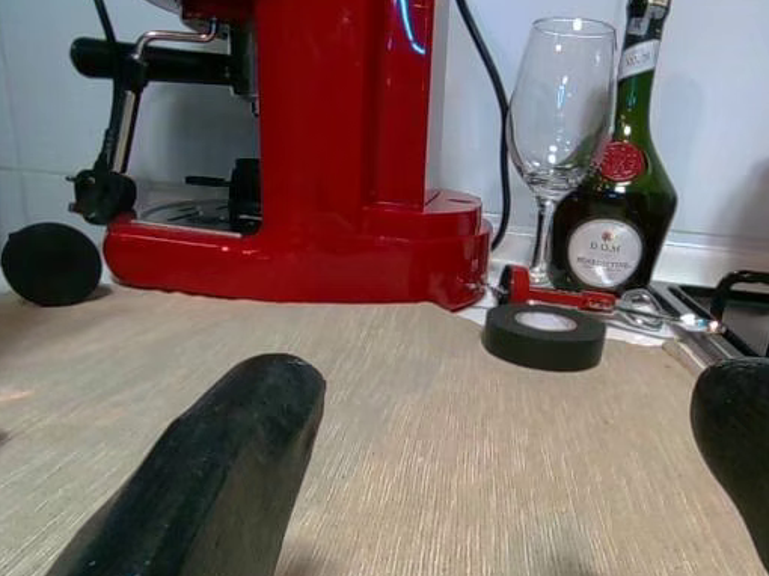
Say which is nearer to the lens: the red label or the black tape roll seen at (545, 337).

black tape roll

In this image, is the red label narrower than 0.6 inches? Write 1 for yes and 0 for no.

0

